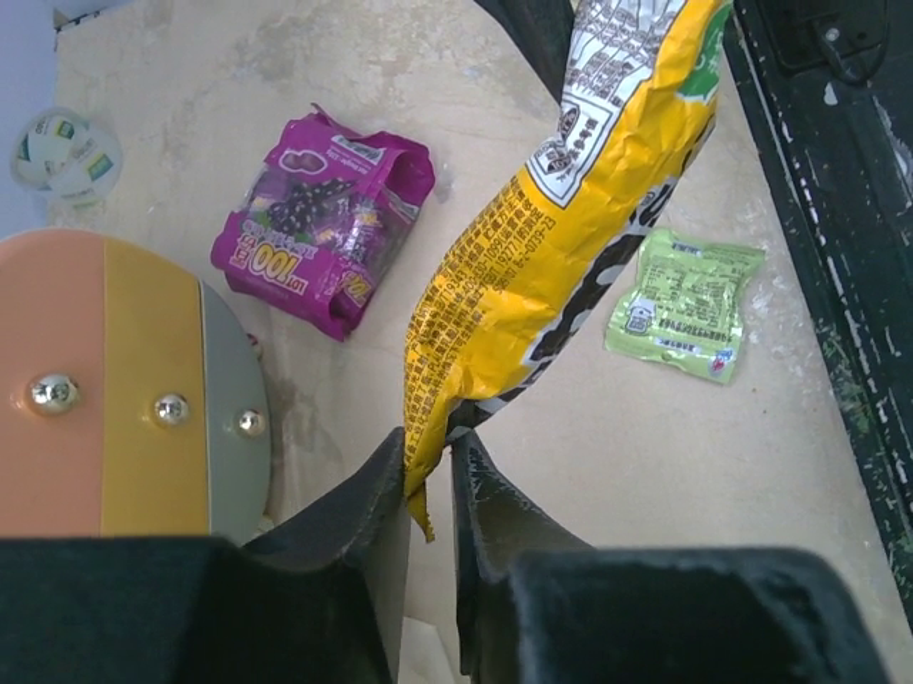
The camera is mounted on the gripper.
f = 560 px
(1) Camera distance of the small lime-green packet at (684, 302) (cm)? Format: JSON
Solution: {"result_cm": 39.6}
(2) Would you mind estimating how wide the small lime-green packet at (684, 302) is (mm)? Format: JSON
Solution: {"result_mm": 75}
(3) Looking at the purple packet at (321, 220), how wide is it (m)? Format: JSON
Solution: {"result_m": 0.135}
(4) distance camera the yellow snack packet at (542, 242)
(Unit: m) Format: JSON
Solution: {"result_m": 0.095}
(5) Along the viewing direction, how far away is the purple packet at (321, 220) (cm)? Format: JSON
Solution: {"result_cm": 42.9}
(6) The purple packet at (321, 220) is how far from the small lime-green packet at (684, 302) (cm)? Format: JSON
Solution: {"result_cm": 27.8}
